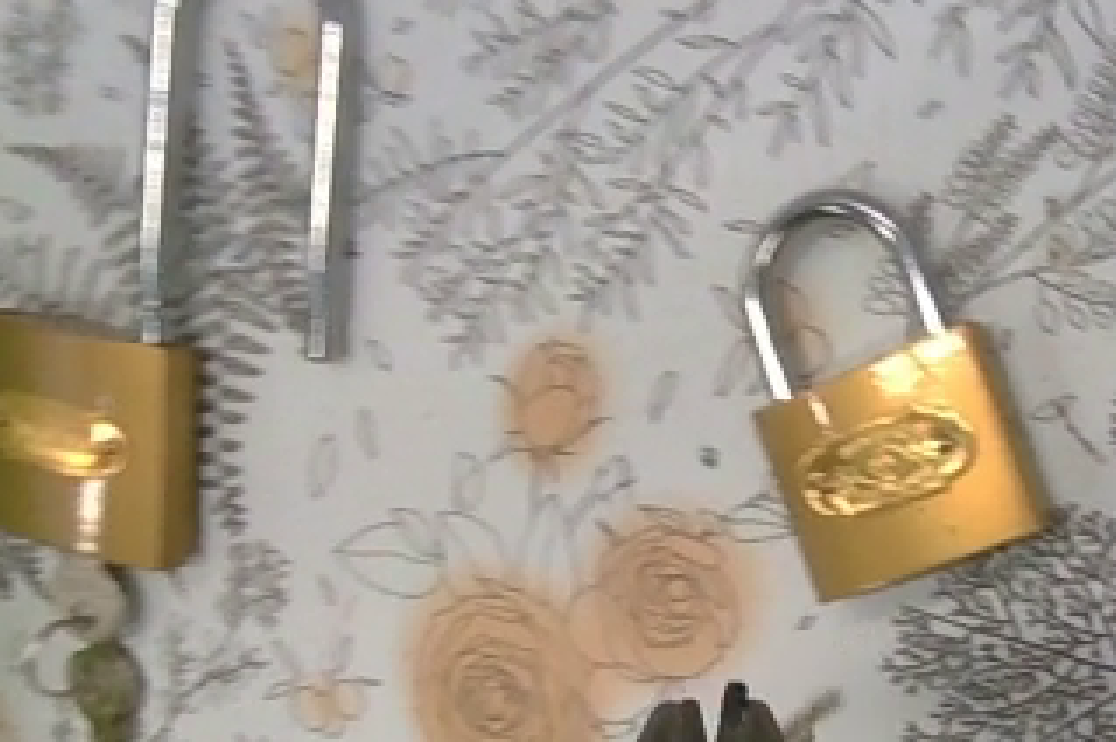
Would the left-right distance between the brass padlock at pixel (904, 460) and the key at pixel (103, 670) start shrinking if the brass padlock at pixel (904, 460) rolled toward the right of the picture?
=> no
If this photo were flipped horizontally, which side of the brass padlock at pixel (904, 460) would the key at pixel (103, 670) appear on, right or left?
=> right
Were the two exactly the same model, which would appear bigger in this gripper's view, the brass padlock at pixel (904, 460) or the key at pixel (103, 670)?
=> the brass padlock
